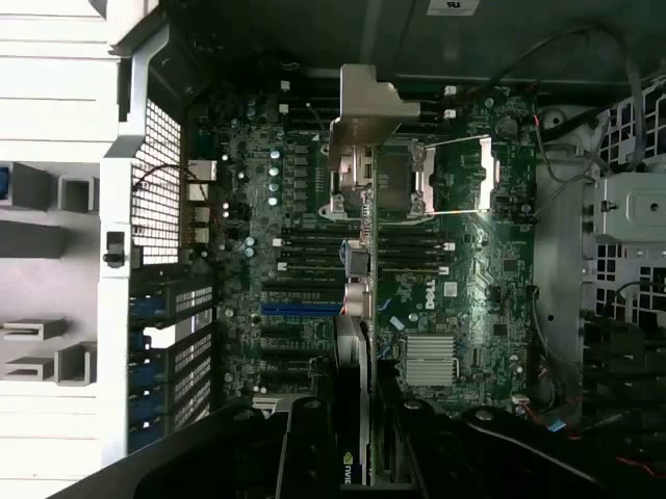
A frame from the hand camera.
Operator: The point at <286, 212>: how much farther than the point at <361, 111>? Report lengths in meters. Answer in a sentence.
Robot: I'd say 0.252 m.
